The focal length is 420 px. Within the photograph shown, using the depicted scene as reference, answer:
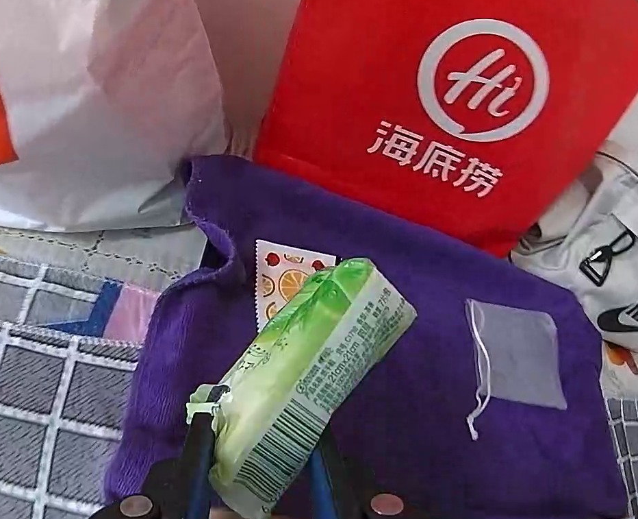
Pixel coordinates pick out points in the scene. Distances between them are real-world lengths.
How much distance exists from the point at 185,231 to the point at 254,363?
18.2 cm

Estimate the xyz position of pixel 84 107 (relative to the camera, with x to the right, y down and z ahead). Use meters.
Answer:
(-0.093, -0.067, 0.147)

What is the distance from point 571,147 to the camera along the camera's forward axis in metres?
0.254

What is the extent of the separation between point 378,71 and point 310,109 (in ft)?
0.163

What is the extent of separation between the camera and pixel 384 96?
24.0cm

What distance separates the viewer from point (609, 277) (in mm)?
336

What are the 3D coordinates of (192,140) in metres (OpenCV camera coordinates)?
(-0.072, -0.071, 0.232)

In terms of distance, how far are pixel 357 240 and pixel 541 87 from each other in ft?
0.554

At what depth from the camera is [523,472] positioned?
24.5 cm

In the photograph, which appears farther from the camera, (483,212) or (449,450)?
(483,212)

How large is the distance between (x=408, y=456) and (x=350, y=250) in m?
0.145

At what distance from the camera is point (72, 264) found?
0.221m

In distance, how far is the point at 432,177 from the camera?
28.3 centimetres

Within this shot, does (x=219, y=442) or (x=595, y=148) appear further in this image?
(x=595, y=148)

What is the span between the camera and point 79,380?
0.605ft

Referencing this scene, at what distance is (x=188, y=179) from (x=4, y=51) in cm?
13.5

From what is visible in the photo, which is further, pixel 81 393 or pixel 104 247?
pixel 104 247

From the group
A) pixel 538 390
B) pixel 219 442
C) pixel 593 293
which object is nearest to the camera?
pixel 219 442

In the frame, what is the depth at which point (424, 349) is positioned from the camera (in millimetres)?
277

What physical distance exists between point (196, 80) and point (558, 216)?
0.314m

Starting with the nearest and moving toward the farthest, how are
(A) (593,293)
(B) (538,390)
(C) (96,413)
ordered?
(C) (96,413)
(B) (538,390)
(A) (593,293)

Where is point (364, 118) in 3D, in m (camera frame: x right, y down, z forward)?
(0.030, -0.088, 0.253)

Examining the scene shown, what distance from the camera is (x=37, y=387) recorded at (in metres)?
0.173
